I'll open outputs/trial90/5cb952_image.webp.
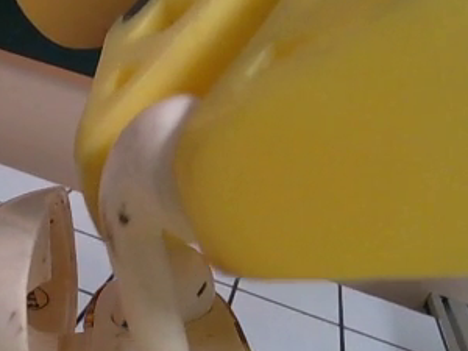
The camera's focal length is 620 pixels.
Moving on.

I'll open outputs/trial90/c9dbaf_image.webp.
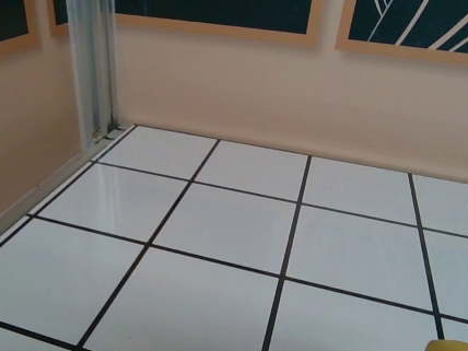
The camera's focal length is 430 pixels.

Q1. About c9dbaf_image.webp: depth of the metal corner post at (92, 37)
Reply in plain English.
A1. Roughly 0.488 m from the viewpoint.

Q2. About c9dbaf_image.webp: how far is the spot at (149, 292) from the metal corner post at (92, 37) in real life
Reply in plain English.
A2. Around 0.333 m.

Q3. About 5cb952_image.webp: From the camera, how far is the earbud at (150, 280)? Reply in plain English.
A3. The depth is 0.068 m.

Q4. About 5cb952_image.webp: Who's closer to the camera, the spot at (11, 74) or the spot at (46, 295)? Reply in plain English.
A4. Should be the spot at (46, 295).

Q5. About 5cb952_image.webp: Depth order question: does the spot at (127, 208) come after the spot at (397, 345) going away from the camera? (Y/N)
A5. N

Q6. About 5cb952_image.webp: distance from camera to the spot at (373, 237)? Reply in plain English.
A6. 0.057 m or so.

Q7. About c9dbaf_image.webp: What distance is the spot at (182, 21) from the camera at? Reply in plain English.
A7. It's about 0.484 m away.

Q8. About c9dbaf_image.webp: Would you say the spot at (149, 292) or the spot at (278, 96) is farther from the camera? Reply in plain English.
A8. The spot at (278, 96) is further away.

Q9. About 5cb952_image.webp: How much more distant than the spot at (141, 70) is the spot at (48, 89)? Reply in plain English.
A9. 0.636 m, approximately.

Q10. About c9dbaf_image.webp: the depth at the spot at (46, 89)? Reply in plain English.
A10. About 0.446 m from the camera.

